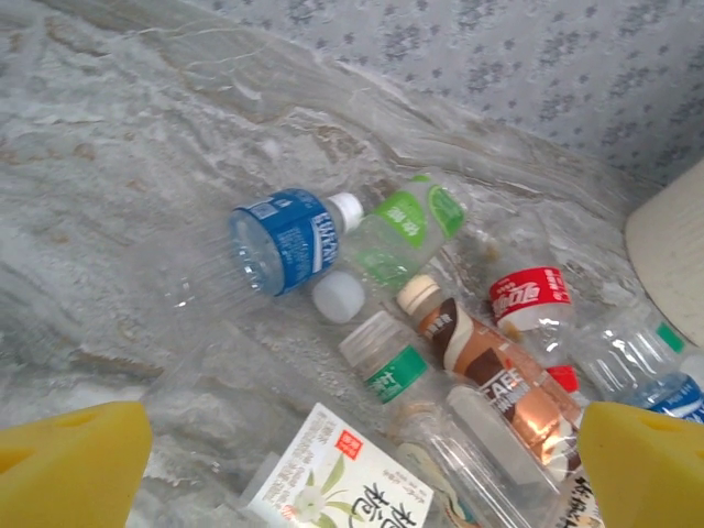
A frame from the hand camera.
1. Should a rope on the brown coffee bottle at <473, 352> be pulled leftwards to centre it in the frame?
Yes.
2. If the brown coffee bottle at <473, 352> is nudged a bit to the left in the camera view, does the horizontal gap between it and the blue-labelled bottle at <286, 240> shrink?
Yes.
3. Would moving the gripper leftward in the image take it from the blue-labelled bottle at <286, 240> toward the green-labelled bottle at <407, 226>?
No.
